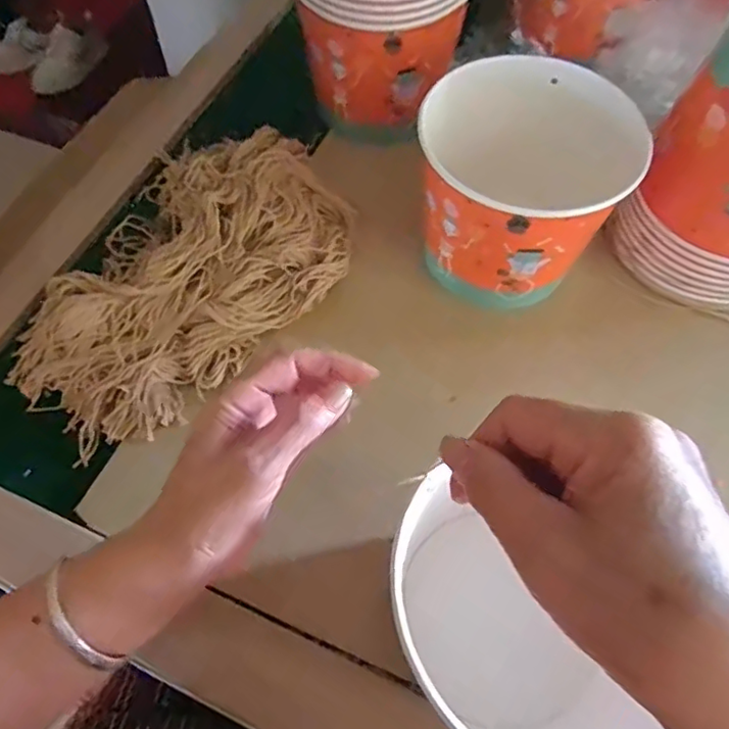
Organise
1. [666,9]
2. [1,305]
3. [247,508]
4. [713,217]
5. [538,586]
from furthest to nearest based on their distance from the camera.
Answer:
[666,9] → [1,305] → [713,217] → [247,508] → [538,586]

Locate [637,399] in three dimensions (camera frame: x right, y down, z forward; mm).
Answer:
(241, 31, 538)

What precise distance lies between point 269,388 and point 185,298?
19.0cm

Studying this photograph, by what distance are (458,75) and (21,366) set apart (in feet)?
1.331

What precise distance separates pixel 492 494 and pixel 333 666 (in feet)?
1.023

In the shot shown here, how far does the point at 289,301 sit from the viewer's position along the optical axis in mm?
491

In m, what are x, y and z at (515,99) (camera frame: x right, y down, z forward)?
(0.118, -0.207, 0.476)

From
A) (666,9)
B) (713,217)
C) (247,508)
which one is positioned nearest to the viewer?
(247,508)

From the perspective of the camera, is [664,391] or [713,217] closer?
[713,217]

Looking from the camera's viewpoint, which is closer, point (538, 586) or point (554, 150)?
point (538, 586)

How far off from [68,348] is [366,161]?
0.355m

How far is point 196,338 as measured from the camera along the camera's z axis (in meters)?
0.471

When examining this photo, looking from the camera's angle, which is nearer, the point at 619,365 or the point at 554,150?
the point at 554,150

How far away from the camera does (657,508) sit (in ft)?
0.563

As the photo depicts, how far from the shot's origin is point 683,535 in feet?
0.550

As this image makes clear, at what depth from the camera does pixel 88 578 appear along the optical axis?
1.001ft

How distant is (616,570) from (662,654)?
0.023 m

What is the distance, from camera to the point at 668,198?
1.547 feet

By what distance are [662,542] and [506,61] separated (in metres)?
0.414

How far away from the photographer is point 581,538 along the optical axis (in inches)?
7.22

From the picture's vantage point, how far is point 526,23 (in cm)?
63.7

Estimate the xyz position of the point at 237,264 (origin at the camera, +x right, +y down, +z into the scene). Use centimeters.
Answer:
(-10.2, -8.0, 48.7)

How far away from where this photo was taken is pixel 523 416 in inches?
8.59
